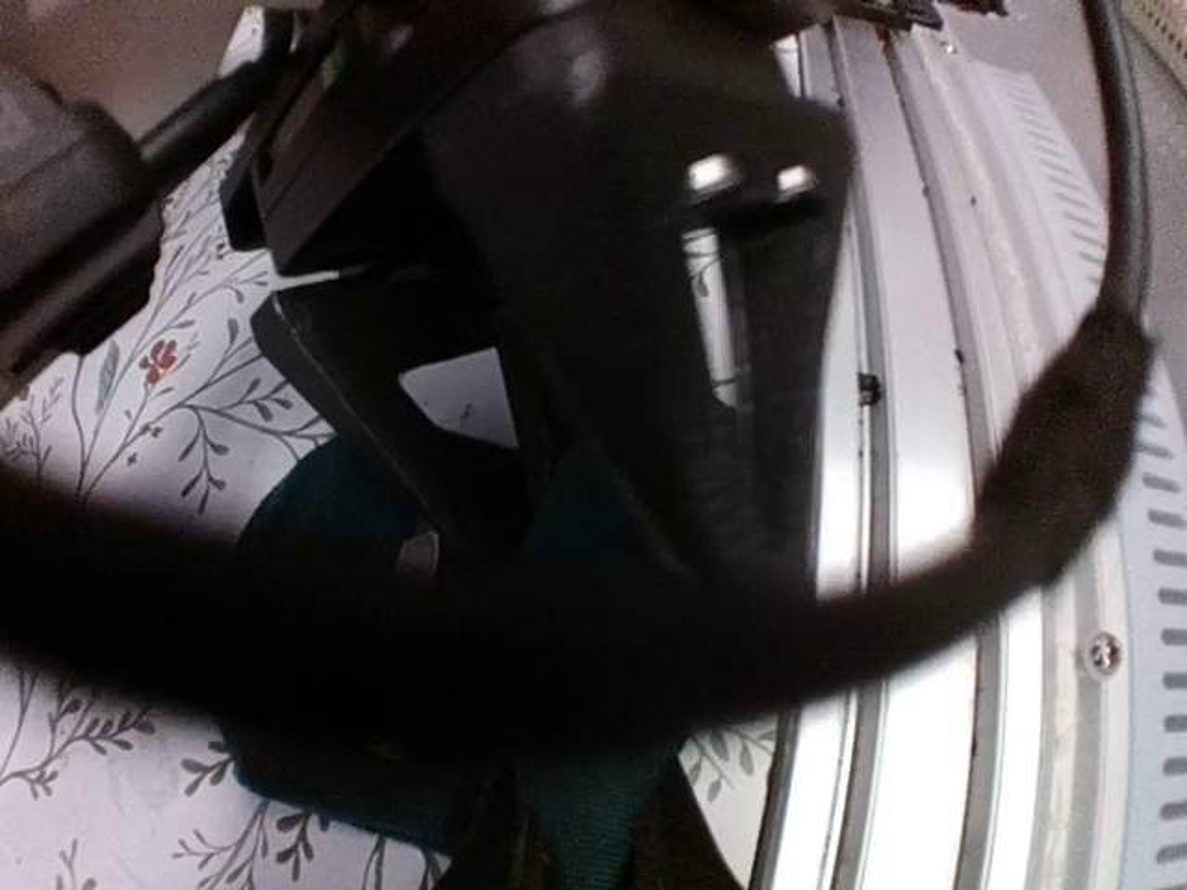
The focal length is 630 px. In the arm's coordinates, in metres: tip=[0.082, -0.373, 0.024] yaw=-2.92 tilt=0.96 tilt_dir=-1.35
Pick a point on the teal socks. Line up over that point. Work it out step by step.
Teal socks: at (603, 824)
Spot straight below the gripper: (590, 757)
Offset right in the image ≈ 0.002 m
Offset up in the image ≈ -0.010 m
Image right, in the arm's axes = (cos(yaw), sin(yaw)) = (cos(-2.92), sin(-2.92)) = (-0.976, -0.220)
Image up, in the arm's axes = (-sin(yaw), cos(yaw)) = (0.220, -0.976)
Move = offset right · image right + offset up · image up = 0.002 · (-0.976, -0.220) + (-0.010) · (0.220, -0.976) = (-0.004, 0.009) m
New position = tip + move = (0.082, -0.373) + (-0.004, 0.009) = (0.078, -0.364) m
Length of the move = √((-0.004)² + 0.009²) = 0.010 m
Lined up before the move (within 0.02 m)? 0.010 < 0.02, so yes
